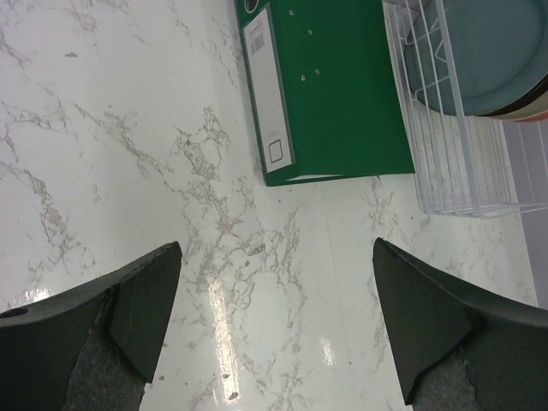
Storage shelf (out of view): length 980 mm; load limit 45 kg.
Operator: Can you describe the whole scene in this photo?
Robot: A green lever arch file lies on a white surface with grey veins, next to a white wire rack holding round dishes. Two dark gripper fingers reach in from the lower left and lower right, with nothing between them.
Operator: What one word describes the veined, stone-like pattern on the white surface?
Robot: Marbled
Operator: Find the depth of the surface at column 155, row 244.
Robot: Approximately 363mm.
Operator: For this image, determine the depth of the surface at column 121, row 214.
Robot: Approximately 351mm.
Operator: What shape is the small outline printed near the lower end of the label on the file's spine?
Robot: A square
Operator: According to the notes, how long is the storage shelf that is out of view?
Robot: 980 mm
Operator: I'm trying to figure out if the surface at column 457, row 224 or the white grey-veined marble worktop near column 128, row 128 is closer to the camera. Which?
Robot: The white grey-veined marble worktop near column 128, row 128.
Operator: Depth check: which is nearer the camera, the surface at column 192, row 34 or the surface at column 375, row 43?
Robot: The surface at column 192, row 34.
